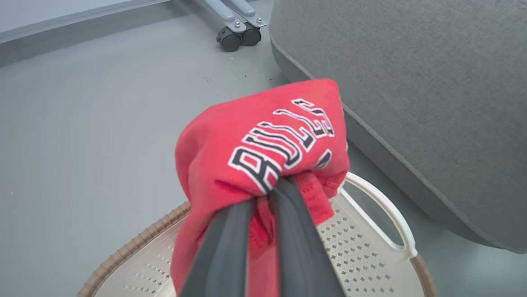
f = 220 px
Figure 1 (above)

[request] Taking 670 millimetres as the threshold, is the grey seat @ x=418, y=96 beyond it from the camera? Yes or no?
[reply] no
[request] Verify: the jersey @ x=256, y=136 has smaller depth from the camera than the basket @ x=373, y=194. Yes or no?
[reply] yes
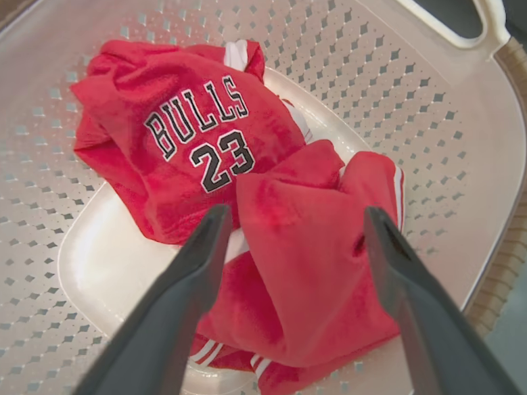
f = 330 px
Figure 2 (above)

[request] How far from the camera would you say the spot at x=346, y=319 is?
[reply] Maybe 158 millimetres.
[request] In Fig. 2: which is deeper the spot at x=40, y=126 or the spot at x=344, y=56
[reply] I'd go with the spot at x=344, y=56.
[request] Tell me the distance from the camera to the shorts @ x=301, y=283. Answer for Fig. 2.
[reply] 152 millimetres, roughly.
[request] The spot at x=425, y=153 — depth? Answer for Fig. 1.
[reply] It's 302 millimetres away.
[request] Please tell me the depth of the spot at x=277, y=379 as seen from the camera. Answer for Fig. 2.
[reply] 198 millimetres.
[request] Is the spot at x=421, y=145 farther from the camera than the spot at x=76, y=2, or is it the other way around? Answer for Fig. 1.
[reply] The spot at x=76, y=2 is more distant.
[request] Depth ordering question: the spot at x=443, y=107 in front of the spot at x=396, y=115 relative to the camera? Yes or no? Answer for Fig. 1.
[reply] yes
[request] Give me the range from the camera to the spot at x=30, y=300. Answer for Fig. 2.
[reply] The camera is 201 millimetres from the spot at x=30, y=300.
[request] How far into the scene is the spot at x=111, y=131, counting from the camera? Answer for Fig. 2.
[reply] Somewhere near 178 millimetres.
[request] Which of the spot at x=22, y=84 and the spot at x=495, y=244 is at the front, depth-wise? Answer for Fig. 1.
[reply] The spot at x=495, y=244 sits closer.
